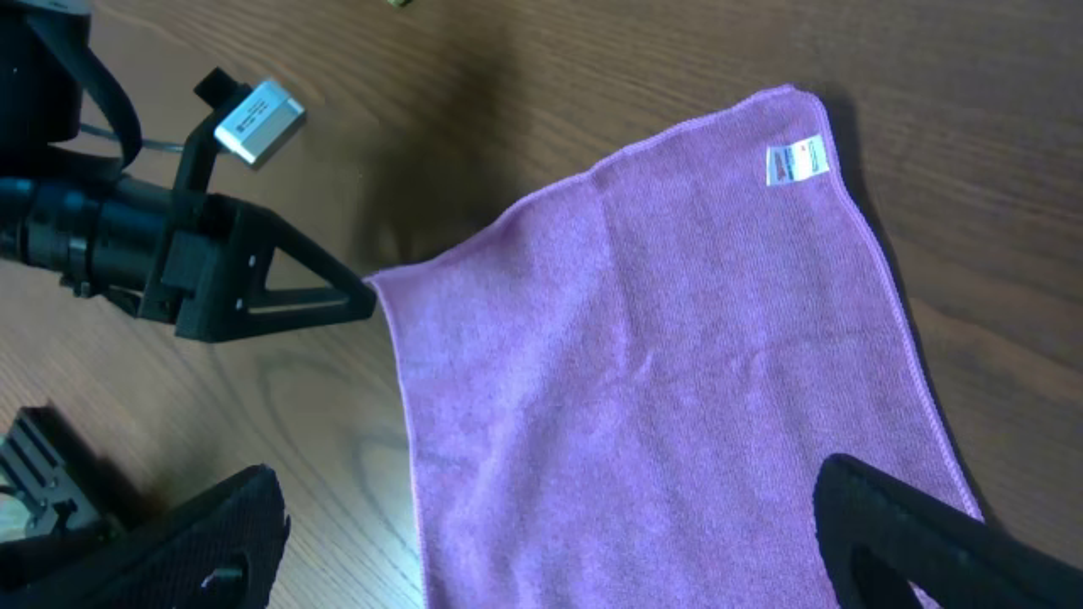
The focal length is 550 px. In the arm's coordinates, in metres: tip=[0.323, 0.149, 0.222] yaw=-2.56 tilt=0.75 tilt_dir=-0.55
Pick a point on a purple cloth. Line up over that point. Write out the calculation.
Purple cloth: at (655, 344)
Going straight down, the gripper lands at: (691, 456)
Gap right in the image ≈ -0.017 m
Gap up in the image ≈ 0.064 m
Image right, in the arm's axes = (cos(yaw), sin(yaw)) = (cos(-2.56), sin(-2.56)) = (-0.836, -0.549)
Image up, in the arm's axes = (-sin(yaw), cos(yaw)) = (0.549, -0.836)
Move = gap right × image right + gap up × image up = -0.017 × (-0.836, -0.549) + 0.064 × (0.549, -0.836) = (0.049, -0.044) m
Target = tip + move = (0.323, 0.149) + (0.049, -0.044) = (0.372, 0.105) m
Length of the move = √(0.049² + (-0.044)²) = 0.066 m
Already lined up (within 0.02 m)? 0.066 ≥ 0.02, so no
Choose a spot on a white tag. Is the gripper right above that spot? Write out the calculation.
White tag: at (799, 159)
Going straight down, the gripper lands at: (691, 456)
Gap right in the image ≈ 0.071 m
Gap up in the image ≈ 0.165 m
Image right, in the arm's axes = (cos(yaw), sin(yaw)) = (cos(-2.56), sin(-2.56)) = (-0.836, -0.549)
Image up, in the arm's axes = (-sin(yaw), cos(yaw)) = (0.549, -0.836)
Move = gap right × image right + gap up × image up = 0.071 × (-0.836, -0.549) + 0.165 × (0.549, -0.836) = (0.031, -0.177) m
Target = tip + move = (0.323, 0.149) + (0.031, -0.177) = (0.354, -0.028) m
Length of the move = √(0.031² + (-0.177)²) = 0.180 m
Lined up (within 0.02 m)? 0.180 ≥ 0.02, so no
